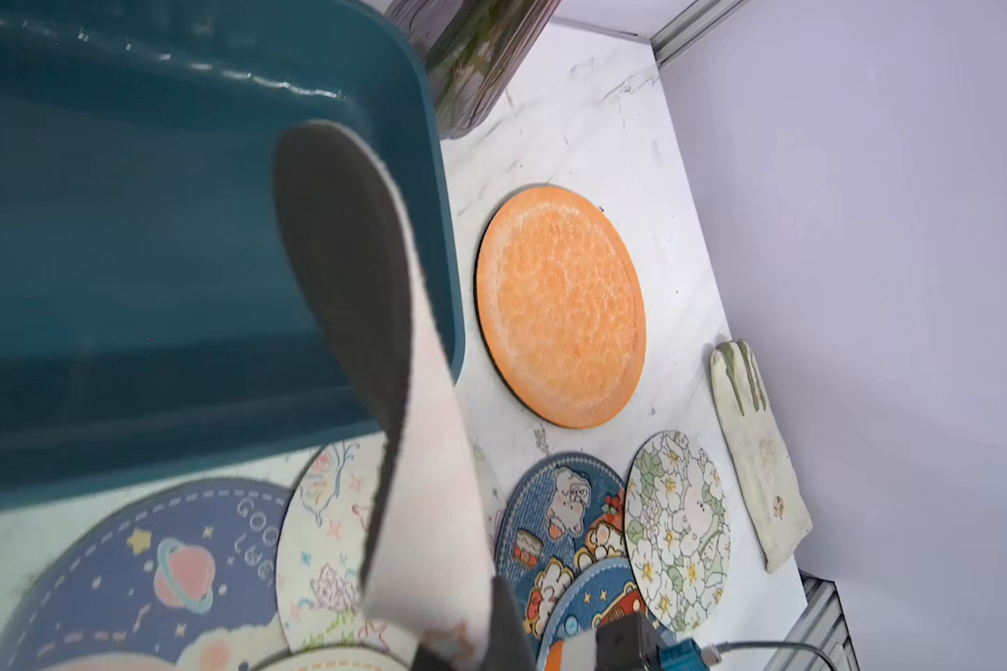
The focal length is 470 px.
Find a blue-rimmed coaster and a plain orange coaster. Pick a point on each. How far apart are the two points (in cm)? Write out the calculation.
Blue-rimmed coaster: at (560, 531), depth ~ 39.3 cm
Plain orange coaster: at (560, 303), depth ~ 43.0 cm
Gap in the image plane ~ 18.3 cm
Depth gap = 43.0 - 39.3 = 3.7 cm
Total distance = sqrt(gap in the image plane**2 + depth gap**2) = sqrt(18.3**2 + 3.7**2) = 18.7 cm
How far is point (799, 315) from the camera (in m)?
0.589
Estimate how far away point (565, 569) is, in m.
0.389
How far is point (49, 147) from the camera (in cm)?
24.3
